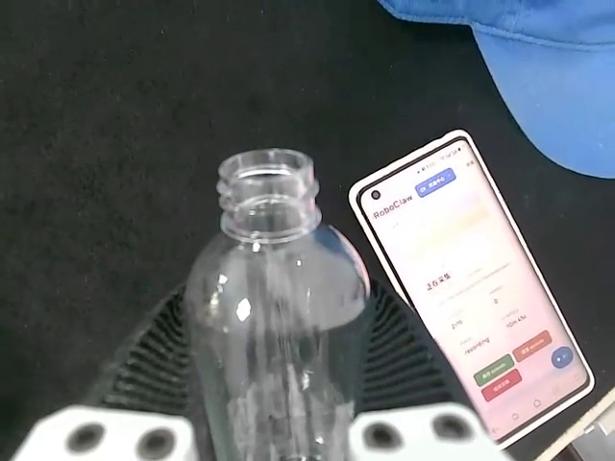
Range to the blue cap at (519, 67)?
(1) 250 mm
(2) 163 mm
1
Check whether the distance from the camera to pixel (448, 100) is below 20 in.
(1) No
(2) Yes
2
